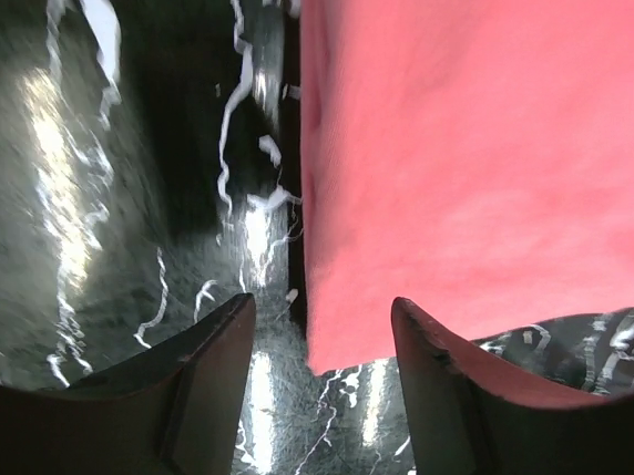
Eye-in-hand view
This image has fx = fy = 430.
[request] From the camera's point of view, how much farther is the surface at (244, 436) than the surface at (456, 63)? Give it in centimeters. Format: JSON
[reply] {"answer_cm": 9.2}
[request] camera to the surface at (177, 33) distance pls
Give it in centimeters. Format: JSON
[reply] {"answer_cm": 13.9}
[request] The surface at (232, 360) — depth? Give it in centimeters. Format: JSON
[reply] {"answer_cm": 11.5}
[request] Work out whether the surface at (81, 196) or the surface at (7, 62) is the more distant one. Format: JSON
[reply] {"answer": "surface at (81, 196)"}
[request] Depth reading at the surface at (39, 62)? Give it in centimeters. Format: JSON
[reply] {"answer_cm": 13.1}
